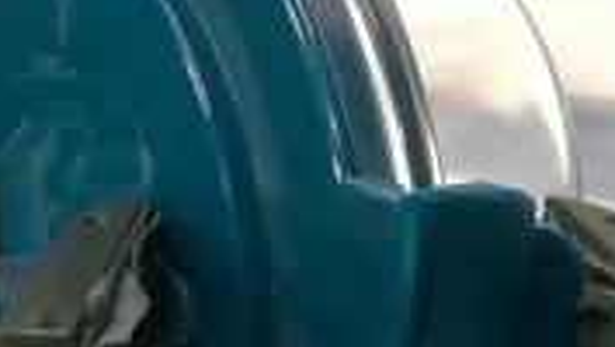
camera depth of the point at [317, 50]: 0.078 metres
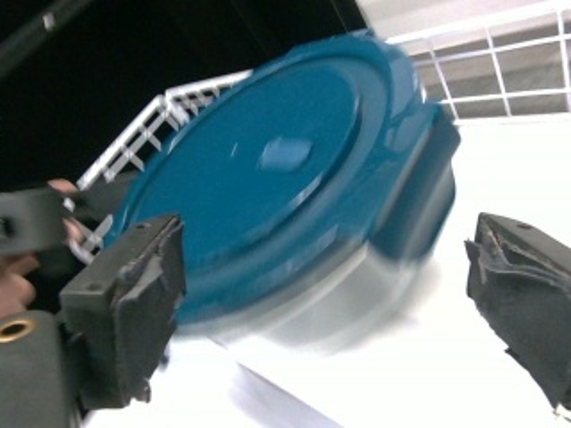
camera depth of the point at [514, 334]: 0.083 metres
